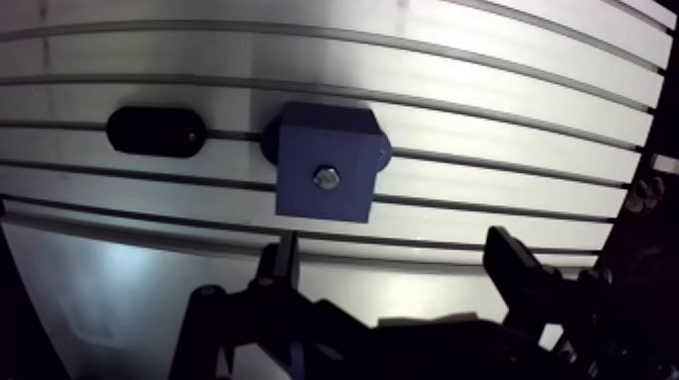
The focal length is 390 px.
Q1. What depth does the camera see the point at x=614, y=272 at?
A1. 1741mm

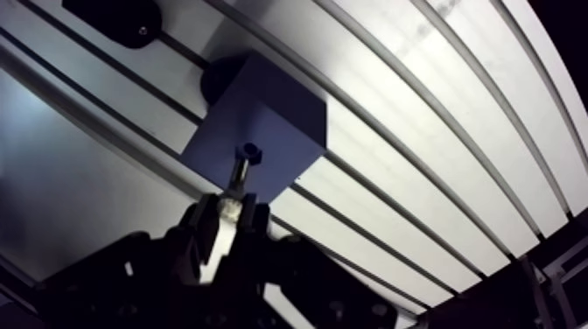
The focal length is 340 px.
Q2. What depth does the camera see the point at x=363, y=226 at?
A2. 352mm

